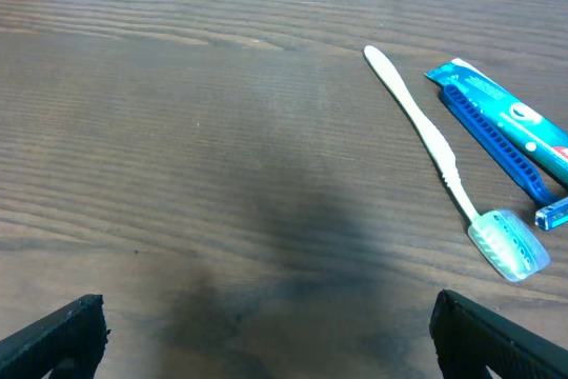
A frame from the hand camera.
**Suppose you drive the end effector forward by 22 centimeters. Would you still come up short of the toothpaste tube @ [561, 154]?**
No.

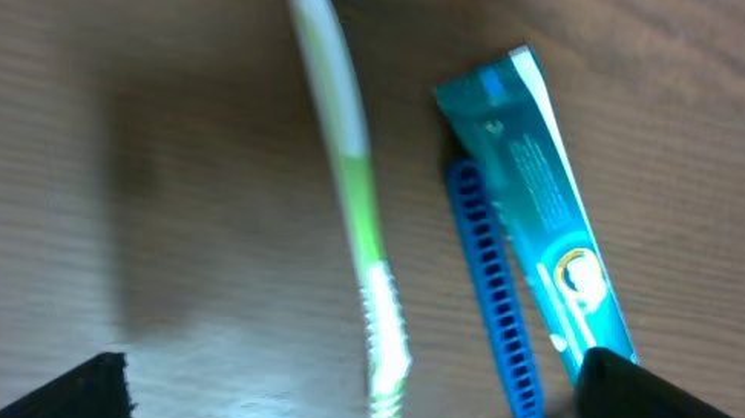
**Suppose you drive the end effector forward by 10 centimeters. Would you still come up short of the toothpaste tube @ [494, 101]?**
No.

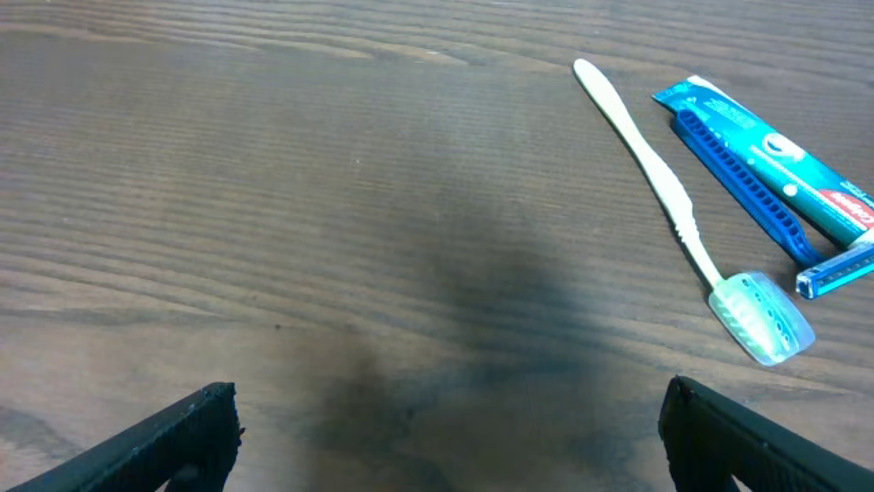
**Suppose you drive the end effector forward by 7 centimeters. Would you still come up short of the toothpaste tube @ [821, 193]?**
Yes.

